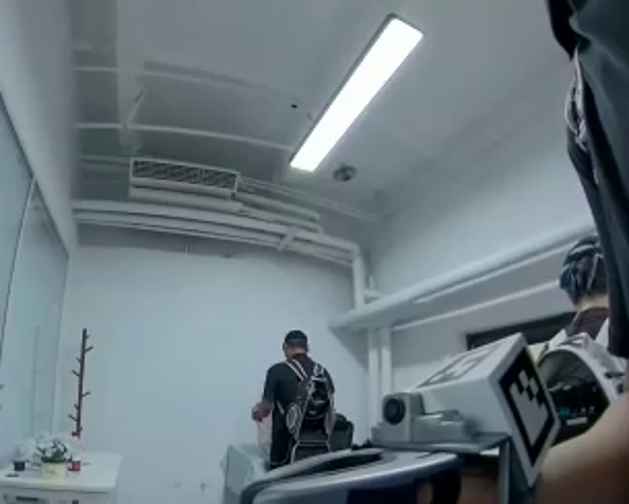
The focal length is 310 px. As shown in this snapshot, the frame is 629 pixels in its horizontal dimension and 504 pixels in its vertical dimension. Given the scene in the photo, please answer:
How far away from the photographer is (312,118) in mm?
2868

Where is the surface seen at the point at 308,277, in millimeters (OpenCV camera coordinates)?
(-65, 291, 3767)

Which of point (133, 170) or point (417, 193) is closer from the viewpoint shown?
point (133, 170)

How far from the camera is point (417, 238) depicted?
11.194 ft

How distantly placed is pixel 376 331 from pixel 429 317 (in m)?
0.592

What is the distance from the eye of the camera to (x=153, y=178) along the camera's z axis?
8.001 feet

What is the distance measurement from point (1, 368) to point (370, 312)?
3.058m

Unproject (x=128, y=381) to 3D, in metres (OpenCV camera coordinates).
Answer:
(-1.610, 1.100, 2.259)

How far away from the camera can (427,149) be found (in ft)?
10.613

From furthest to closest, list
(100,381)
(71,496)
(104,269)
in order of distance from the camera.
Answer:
(104,269), (100,381), (71,496)

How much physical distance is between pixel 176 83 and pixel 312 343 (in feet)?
9.235

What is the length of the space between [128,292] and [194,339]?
31.71 inches

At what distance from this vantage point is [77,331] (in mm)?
2161

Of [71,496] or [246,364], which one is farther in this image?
[246,364]

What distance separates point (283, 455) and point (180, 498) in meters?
1.218

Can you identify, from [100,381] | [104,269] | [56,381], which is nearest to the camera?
[56,381]

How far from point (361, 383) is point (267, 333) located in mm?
1345

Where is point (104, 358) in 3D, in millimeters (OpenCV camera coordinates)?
(-1824, 868, 2208)

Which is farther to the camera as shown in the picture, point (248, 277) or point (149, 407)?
point (248, 277)

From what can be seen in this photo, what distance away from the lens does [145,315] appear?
2.590m

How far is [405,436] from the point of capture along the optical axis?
0.174 metres

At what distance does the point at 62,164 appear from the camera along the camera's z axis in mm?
1907

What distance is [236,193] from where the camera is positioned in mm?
3033
